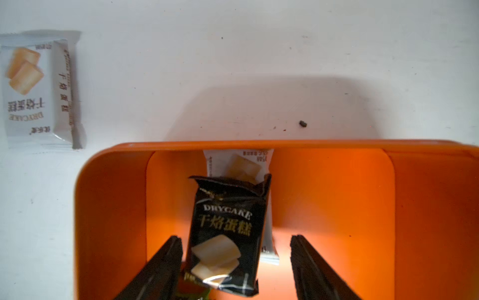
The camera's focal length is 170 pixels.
Shift needed to aim at the tilted black cookie packet @ x=228, y=228, excluding any forward motion? Tell me briefly.
Approximately 0.2in left and 0.2in up.
